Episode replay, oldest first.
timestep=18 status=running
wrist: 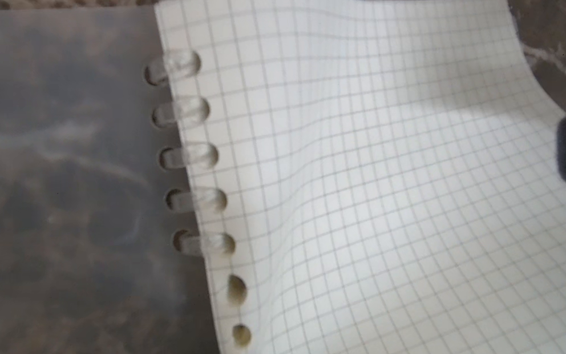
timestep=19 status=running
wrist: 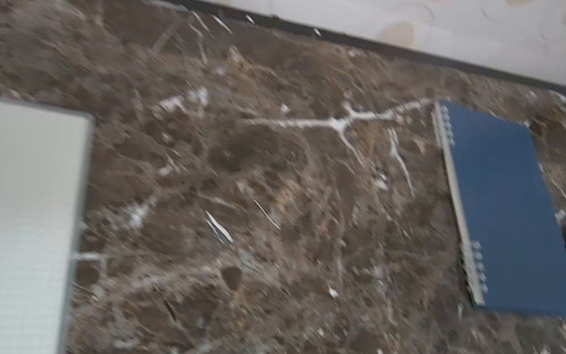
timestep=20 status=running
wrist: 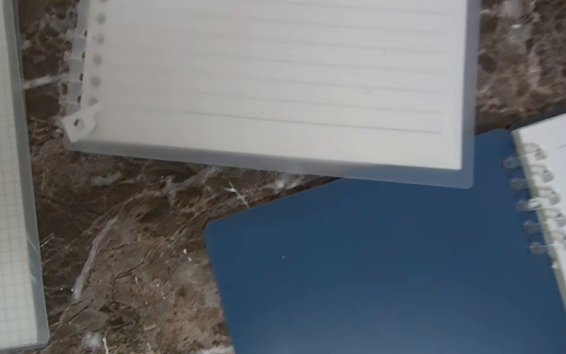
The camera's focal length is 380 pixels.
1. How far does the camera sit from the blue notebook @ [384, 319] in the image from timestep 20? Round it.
~18cm
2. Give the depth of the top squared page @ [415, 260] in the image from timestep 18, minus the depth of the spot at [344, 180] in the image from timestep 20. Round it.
-7cm
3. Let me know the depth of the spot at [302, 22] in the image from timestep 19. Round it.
~44cm
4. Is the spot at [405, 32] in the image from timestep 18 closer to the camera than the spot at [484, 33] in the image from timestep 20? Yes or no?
yes
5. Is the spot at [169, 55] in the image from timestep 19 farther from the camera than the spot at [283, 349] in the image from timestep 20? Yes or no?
yes
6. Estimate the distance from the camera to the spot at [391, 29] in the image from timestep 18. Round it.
~13cm
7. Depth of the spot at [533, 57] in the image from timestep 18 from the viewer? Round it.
~18cm
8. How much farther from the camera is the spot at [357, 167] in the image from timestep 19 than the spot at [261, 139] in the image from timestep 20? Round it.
19cm
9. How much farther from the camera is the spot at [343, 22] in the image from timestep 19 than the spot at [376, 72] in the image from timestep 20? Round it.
27cm
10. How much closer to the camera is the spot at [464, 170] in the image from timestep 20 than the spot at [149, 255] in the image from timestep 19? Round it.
7cm
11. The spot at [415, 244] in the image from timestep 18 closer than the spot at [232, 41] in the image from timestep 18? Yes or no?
no
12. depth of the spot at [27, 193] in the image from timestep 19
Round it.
~23cm
